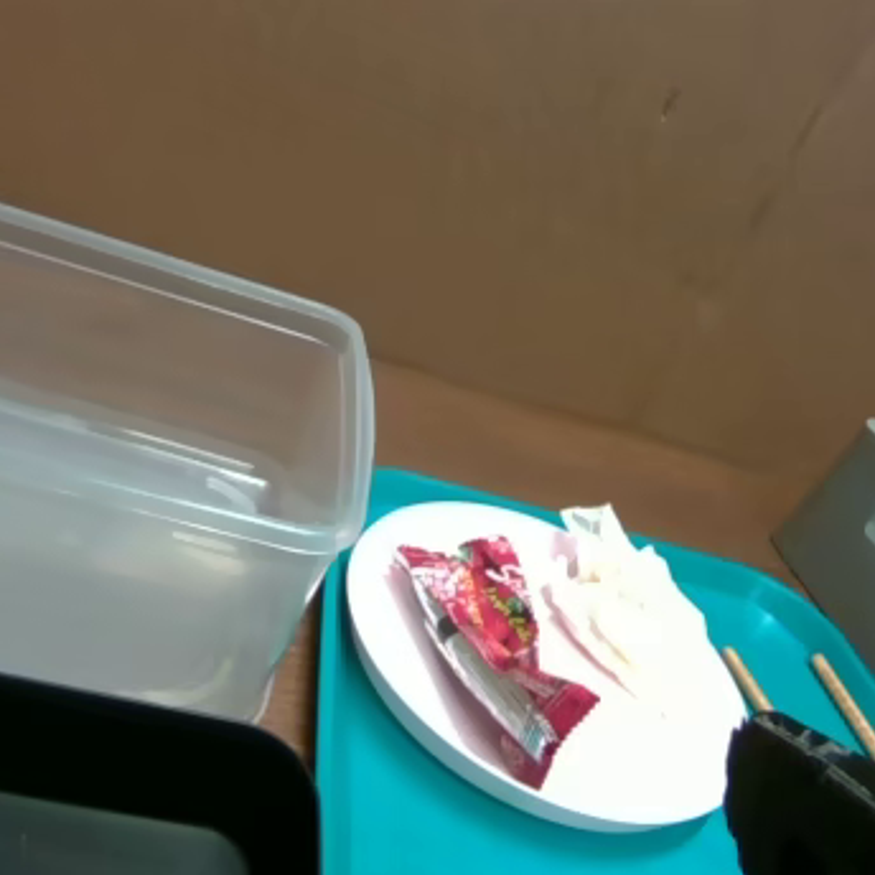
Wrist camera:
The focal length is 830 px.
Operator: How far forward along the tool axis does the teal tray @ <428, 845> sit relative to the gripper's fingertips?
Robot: 12.3 cm
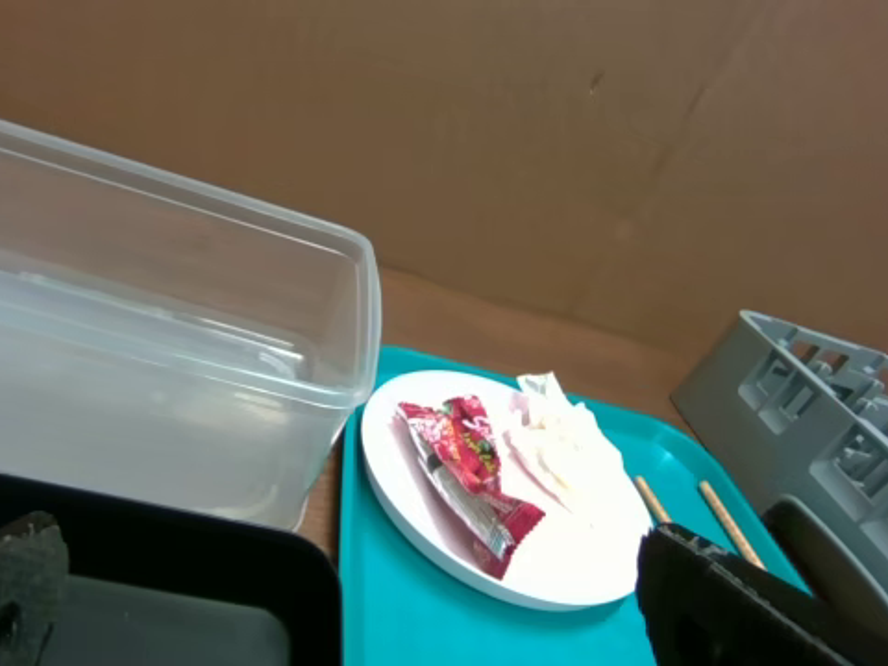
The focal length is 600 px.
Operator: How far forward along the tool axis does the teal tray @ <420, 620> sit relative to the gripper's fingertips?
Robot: 12.3 cm
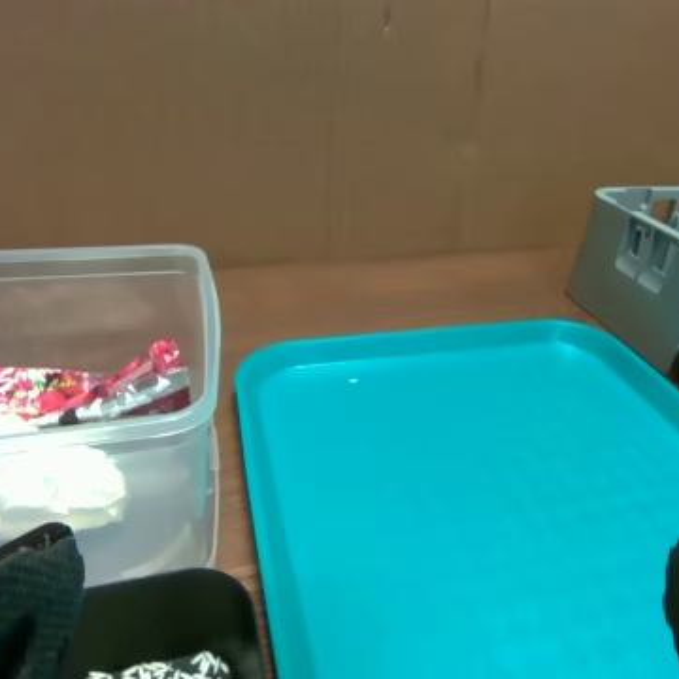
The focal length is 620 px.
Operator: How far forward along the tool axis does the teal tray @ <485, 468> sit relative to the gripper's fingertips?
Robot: 22.6 cm
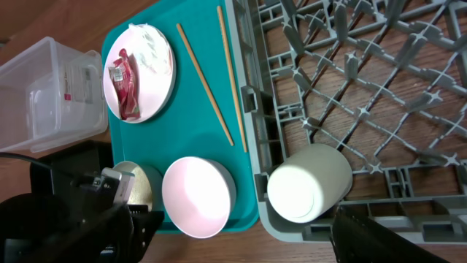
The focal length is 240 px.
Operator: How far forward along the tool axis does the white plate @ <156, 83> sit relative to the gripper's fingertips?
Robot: 36.6 cm
